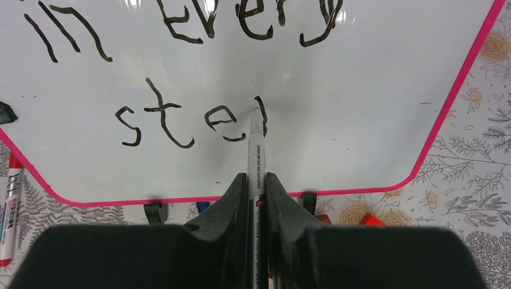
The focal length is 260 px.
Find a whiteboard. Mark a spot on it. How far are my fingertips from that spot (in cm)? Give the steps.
Where the fingertips would meet: pixel (256, 179), depth ≈ 14.9 cm
Whiteboard: pixel (132, 106), depth ≈ 18.8 cm
Ahead = object depth - fingertip depth = 18.8 - 14.9 = 3.9 cm
Right of the fingertips ≈ -9.0 cm
Down from the fingertips ≈ -4.8 cm
Straight-line distance = sqrt(ahead^2 + right^2 + down^2) = sqrt(3.9^2 + (-9.0)^2 + (-4.8)^2) = 10.9 cm
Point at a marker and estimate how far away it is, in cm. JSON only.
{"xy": [15, 186], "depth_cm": 27.2}
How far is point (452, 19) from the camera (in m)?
0.157
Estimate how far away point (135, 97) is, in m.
0.183
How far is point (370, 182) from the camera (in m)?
0.252
